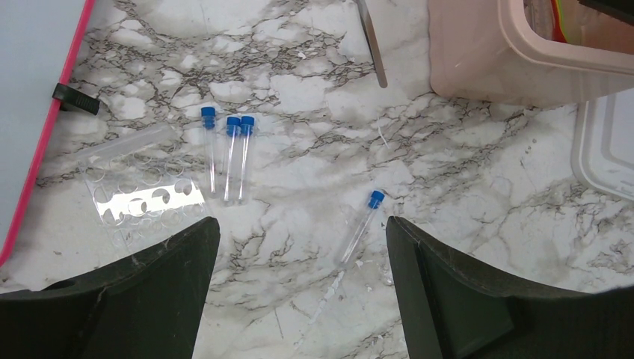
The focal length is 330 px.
* **forward reach from the jaw tips to the white lid @ (604, 132):** 22.1 centimetres.
* **the white lid @ (604, 132) left/right of gripper:** Right.
